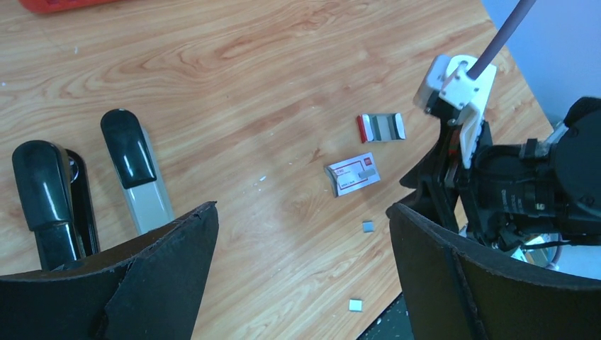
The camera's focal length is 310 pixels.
Input: Looking at the image, is the stapler seen at (51, 205) situated on the gripper's left or right? Answer in JSON.
Output: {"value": "left"}
Input: What's the forward offset of the stapler seen at (51, 205) from the fingertips along the tool axis? Answer in cm. Answer in JSON.
Output: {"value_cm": 3.5}
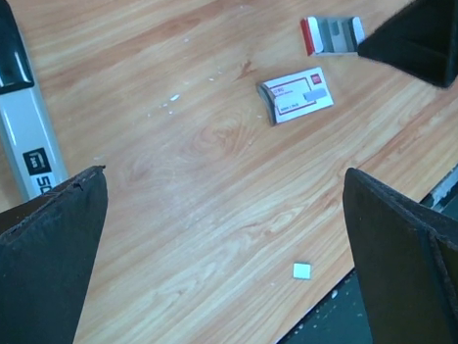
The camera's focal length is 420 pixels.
Input: Looking at the image, is the opened stapler seen at (16, 108) situated on the gripper's left or right? Answer in JSON.
Output: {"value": "left"}
Input: What's the forward offset of the opened stapler seen at (16, 108) from the fingertips along the tool axis? Answer in cm. Answer in JSON.
Output: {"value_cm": 9.0}
